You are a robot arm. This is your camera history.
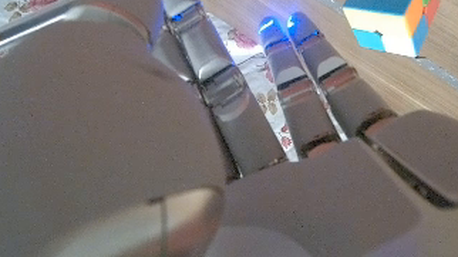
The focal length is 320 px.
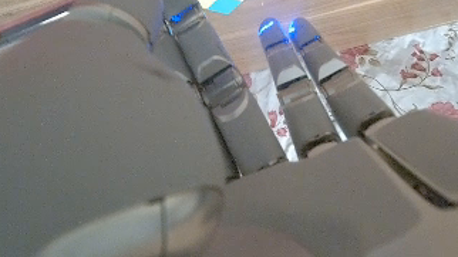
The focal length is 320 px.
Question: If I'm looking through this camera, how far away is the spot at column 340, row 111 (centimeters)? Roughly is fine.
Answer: 12 centimetres

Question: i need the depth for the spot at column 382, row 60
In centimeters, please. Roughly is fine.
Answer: 56 centimetres

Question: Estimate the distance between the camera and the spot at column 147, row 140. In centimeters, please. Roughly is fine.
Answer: 5 centimetres

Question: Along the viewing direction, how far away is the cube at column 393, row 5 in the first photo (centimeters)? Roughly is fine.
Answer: 20 centimetres

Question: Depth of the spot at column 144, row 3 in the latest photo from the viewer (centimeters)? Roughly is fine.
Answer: 9 centimetres

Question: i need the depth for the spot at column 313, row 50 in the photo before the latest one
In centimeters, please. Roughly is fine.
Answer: 15 centimetres

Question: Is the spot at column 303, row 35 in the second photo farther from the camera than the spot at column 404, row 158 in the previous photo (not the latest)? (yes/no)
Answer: yes

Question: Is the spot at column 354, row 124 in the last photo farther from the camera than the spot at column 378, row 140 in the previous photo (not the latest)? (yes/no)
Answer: yes

